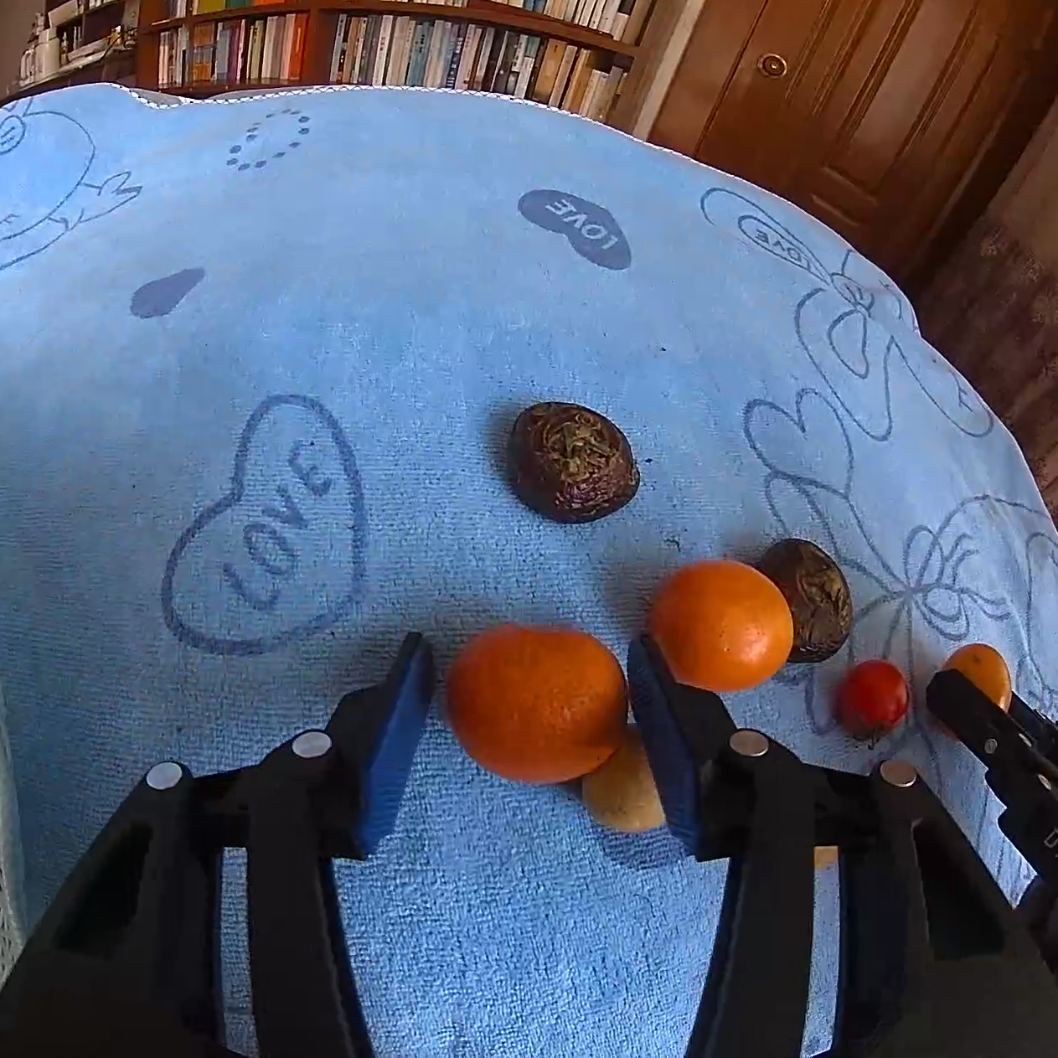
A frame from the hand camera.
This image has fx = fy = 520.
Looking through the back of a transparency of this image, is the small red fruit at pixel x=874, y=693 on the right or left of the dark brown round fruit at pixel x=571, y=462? left
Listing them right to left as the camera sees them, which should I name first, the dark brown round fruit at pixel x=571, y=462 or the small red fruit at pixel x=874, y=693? the small red fruit
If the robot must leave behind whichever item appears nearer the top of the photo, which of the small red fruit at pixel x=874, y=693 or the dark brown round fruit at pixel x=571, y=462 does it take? the small red fruit
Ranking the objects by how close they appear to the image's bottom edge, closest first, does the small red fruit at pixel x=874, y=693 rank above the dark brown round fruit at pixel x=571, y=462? yes
